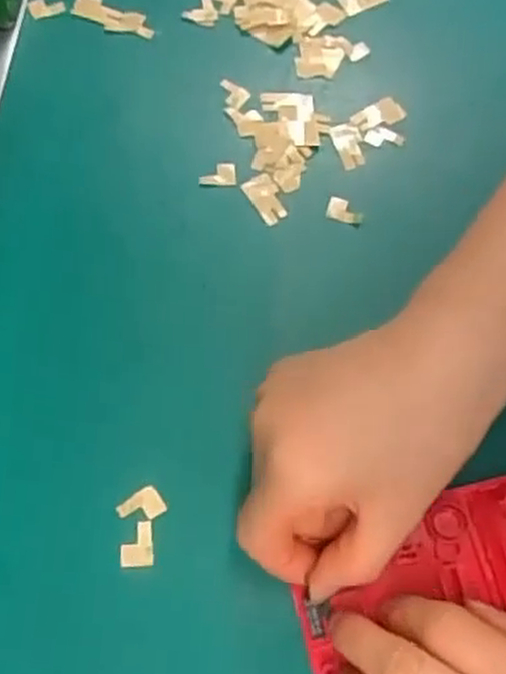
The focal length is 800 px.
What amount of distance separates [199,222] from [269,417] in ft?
0.471

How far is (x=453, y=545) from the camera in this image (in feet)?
1.040

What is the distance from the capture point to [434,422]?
28.1 cm

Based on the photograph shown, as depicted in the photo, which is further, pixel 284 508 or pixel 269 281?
pixel 269 281

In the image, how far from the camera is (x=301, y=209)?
393 mm

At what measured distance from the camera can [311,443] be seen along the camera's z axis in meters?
0.273

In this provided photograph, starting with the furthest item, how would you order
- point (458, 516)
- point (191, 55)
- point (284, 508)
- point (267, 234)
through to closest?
1. point (191, 55)
2. point (267, 234)
3. point (458, 516)
4. point (284, 508)

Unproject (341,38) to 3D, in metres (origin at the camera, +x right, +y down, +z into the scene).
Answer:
(0.048, -0.162, 0.440)

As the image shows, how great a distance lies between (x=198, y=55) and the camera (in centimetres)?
43.1

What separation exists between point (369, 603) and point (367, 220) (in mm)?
183

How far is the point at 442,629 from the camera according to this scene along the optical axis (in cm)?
27.1

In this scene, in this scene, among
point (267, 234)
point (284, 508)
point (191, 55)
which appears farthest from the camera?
point (191, 55)

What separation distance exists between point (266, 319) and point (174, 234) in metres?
0.061

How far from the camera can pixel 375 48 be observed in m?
0.441

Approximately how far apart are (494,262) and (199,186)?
0.521 feet

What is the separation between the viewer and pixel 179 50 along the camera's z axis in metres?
0.432

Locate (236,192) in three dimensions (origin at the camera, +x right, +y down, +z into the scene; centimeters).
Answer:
(-0.8, -7.1, 39.8)

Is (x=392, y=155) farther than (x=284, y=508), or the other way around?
(x=392, y=155)

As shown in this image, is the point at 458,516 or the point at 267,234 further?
the point at 267,234

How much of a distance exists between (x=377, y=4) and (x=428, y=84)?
63mm

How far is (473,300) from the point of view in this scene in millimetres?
294

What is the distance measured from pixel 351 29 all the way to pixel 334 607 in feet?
1.008

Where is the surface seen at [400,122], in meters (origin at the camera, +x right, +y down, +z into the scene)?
(0.076, -0.111, 0.419)
